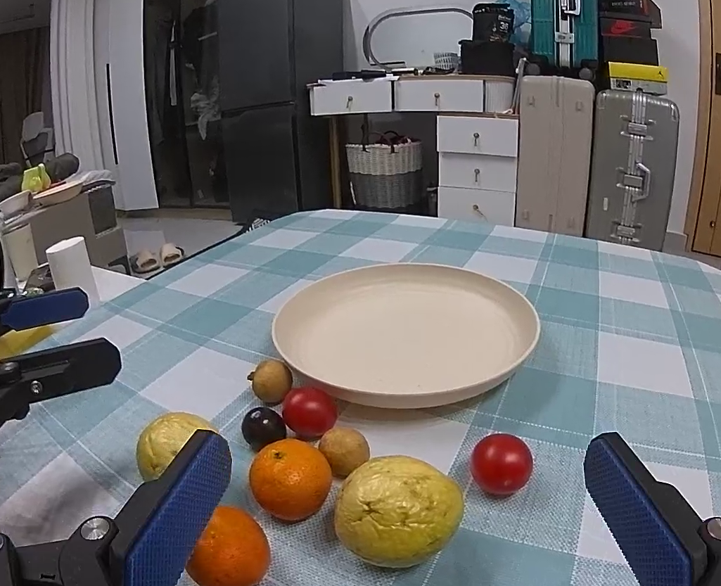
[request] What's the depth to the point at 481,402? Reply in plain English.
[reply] Somewhere near 27 cm.
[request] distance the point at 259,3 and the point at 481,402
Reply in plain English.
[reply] approx 228 cm
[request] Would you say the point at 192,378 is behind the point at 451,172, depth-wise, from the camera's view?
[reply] no
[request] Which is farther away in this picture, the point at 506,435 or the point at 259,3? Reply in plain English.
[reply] It would be the point at 259,3.
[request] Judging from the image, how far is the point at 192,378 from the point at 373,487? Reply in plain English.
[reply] About 21 cm.
